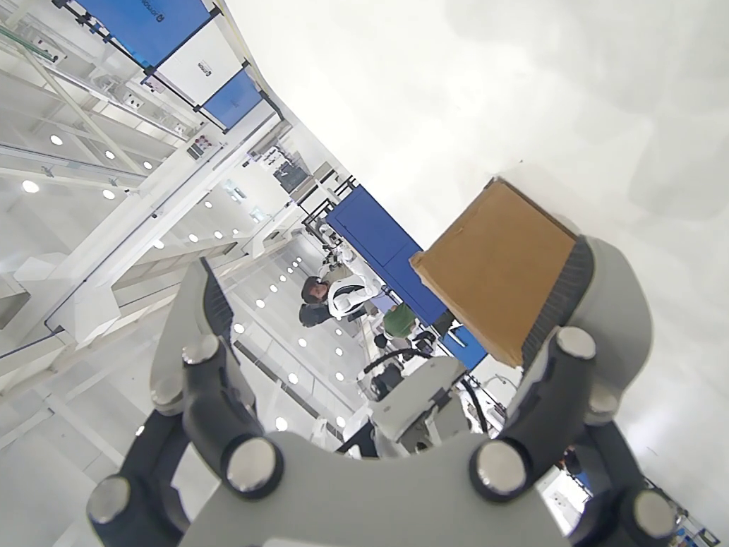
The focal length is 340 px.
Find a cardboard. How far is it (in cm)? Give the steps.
Position in the image: (495, 264)
Endpoints: (458, 319), (558, 222)
Span in pixels = √((558 - 458)² + (319 - 222)²) = 139 px
True span ≈ 8.3 cm
Distance = focal length · true span / span in pixels = 340 · 8.3 / 139 = 20.3 cm
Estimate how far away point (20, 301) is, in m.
3.554
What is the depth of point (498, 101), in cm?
17.2
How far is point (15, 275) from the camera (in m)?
3.471
